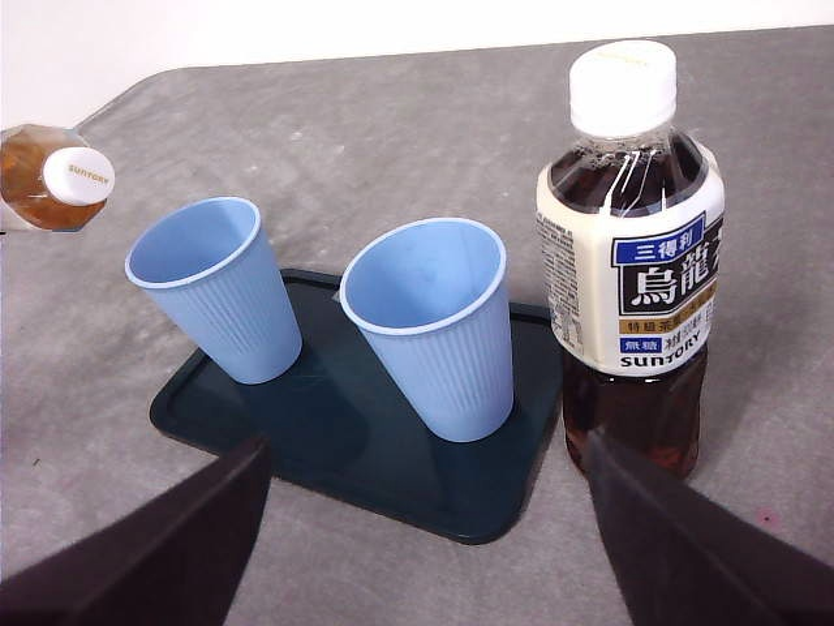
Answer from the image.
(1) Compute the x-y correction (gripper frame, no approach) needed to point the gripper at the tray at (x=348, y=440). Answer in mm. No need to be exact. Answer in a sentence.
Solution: To line the gripper up with the tray at (x=348, y=440) in its own frame, it should move 48 millimeters left and 127 millimeters down.
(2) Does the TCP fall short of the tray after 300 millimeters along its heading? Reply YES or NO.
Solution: NO
